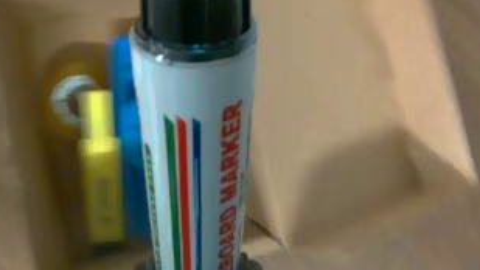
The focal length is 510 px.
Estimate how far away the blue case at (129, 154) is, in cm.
36.9
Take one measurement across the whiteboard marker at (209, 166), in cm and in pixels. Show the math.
Physical size ≈ 1.5 cm
Edges: (143, 166), (247, 166)
Apparent size = 247 − 143 = 104 px
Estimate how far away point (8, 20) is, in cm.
34.7
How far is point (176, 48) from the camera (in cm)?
6.2
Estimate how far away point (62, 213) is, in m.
0.359
